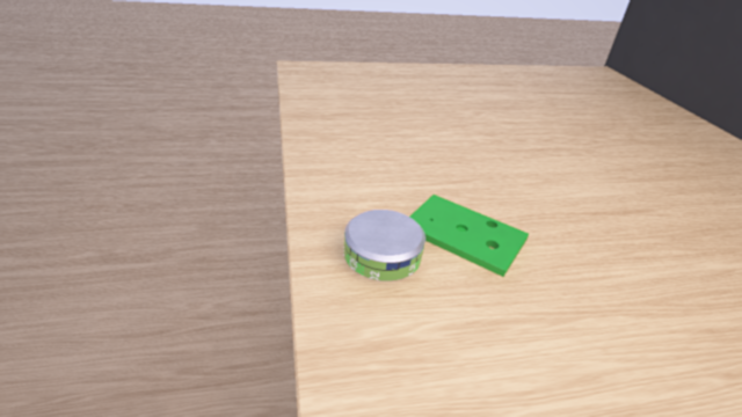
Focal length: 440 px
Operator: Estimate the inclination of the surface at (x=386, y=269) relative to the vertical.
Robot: About 0 deg.
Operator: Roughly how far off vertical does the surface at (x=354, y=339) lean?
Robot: About 90 deg.
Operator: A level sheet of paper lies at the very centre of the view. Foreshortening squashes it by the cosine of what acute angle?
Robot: About 54 deg.
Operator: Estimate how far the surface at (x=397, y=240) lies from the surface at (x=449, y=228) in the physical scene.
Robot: About 9 centimeters.
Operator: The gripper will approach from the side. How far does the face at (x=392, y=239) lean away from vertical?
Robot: About 90 deg.
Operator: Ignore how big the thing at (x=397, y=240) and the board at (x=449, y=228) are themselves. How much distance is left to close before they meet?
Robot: About 1 centimeter.
